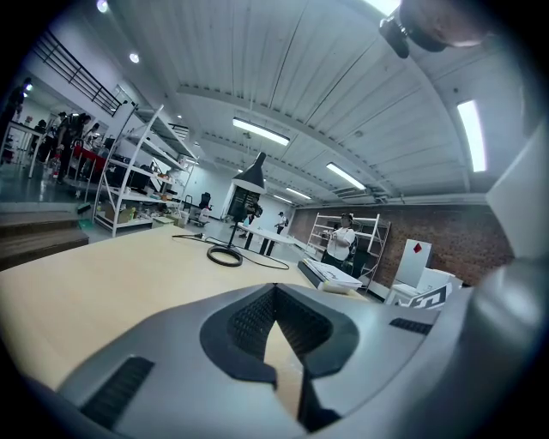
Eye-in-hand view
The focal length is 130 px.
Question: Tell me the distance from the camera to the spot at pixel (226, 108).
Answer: 2.23 m.

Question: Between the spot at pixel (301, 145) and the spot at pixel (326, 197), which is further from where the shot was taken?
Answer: The spot at pixel (326, 197).

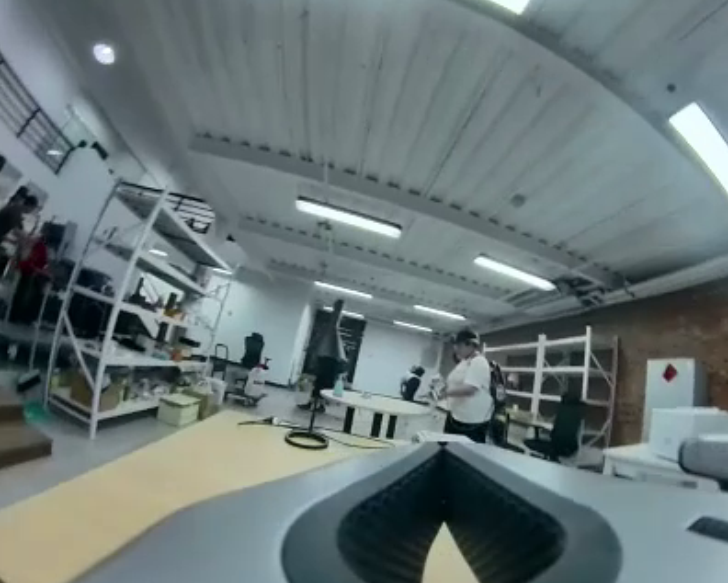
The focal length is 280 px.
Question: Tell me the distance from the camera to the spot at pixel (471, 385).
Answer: 2.26 m.

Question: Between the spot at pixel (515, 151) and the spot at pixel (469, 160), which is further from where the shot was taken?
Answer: The spot at pixel (469, 160).

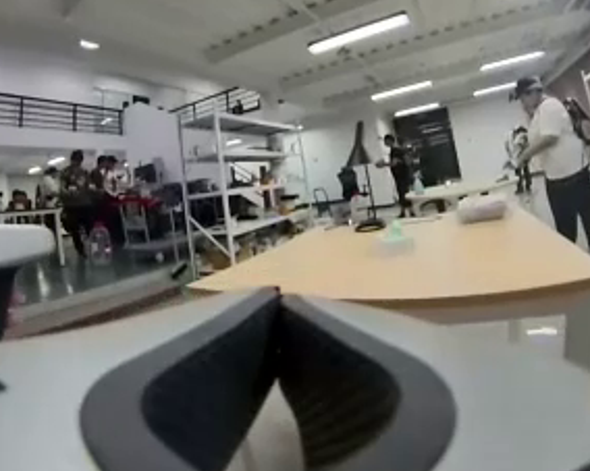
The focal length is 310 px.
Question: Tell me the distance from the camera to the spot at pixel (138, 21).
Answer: 2.60 m.

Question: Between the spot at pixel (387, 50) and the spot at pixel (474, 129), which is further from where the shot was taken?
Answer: The spot at pixel (474, 129).

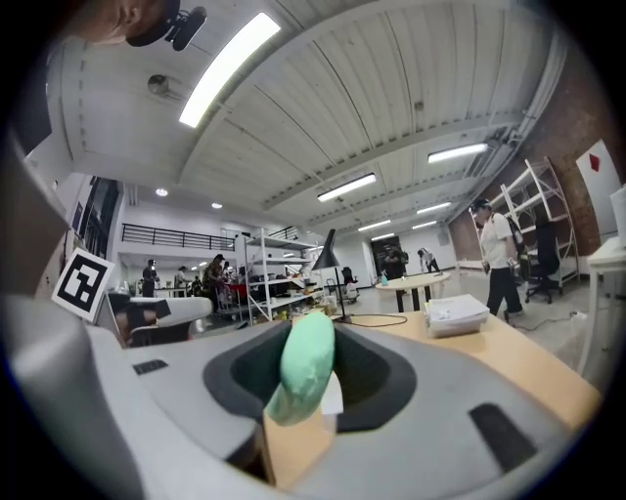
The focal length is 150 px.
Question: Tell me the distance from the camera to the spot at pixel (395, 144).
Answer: 1.92 m.

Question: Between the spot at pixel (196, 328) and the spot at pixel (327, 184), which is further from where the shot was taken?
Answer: The spot at pixel (327, 184).

